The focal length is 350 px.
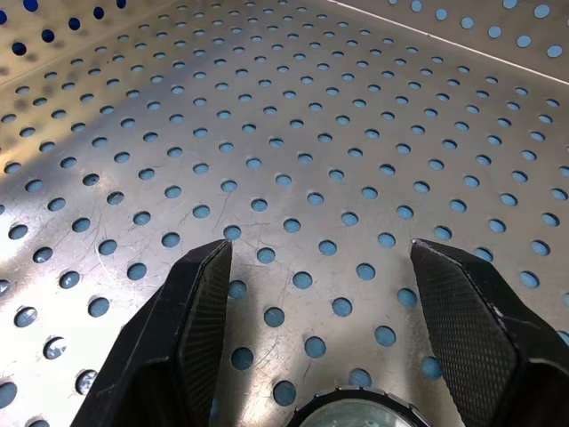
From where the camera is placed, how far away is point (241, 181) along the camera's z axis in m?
0.14

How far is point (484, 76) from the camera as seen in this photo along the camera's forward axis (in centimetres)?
18.8

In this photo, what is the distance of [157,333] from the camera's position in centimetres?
6.3

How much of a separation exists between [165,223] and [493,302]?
103mm

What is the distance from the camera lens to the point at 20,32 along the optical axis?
163 mm

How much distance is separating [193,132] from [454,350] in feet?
0.42

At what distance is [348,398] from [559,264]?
9.1cm

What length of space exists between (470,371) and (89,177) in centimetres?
14.3

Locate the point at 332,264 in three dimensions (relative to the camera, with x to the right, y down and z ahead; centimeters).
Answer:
(1.8, 1.7, 11.9)

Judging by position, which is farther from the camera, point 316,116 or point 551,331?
point 316,116

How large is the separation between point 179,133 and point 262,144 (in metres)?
0.04

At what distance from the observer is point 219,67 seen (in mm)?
185

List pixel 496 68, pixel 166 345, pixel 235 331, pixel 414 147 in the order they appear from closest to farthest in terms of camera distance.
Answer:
pixel 166 345 < pixel 235 331 < pixel 414 147 < pixel 496 68

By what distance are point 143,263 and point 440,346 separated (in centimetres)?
9.3

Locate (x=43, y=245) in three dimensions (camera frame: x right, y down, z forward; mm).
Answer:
(-82, 10, 120)

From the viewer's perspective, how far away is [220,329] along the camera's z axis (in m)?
0.10

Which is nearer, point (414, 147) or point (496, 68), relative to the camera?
point (414, 147)

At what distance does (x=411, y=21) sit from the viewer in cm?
21.2

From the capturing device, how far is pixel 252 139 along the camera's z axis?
15.4cm

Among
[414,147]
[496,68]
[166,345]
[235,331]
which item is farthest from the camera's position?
[496,68]

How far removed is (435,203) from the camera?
136 mm

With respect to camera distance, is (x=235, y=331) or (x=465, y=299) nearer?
(x=465, y=299)

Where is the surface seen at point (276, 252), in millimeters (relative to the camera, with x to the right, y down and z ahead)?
(-1, 13, 121)
